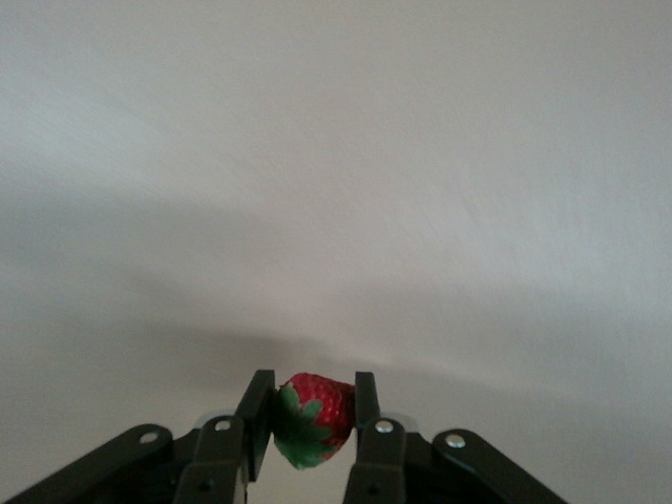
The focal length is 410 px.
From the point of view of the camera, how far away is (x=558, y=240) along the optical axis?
0.689 ft

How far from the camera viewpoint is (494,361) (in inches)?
8.39

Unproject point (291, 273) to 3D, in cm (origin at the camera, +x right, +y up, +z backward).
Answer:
(-2.4, -0.9, -20.5)

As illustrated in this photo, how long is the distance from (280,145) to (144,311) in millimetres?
107

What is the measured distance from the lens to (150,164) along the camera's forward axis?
198mm

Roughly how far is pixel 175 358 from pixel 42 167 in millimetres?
113

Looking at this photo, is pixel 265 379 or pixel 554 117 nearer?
pixel 265 379

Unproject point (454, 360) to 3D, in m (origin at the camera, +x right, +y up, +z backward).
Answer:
(0.060, -0.054, -0.212)

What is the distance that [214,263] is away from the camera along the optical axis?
0.20m

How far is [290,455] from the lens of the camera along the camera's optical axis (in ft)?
0.47

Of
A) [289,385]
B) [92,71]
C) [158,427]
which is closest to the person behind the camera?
[158,427]

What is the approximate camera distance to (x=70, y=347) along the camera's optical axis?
20.2cm

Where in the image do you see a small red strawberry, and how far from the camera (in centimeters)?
(316,419), 13.8 centimeters

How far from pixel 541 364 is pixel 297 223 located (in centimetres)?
14.8

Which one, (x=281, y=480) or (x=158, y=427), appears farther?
(x=281, y=480)

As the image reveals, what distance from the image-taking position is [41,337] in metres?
0.20

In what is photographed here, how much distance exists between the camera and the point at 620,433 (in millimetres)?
219

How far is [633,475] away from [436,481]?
7.43 inches
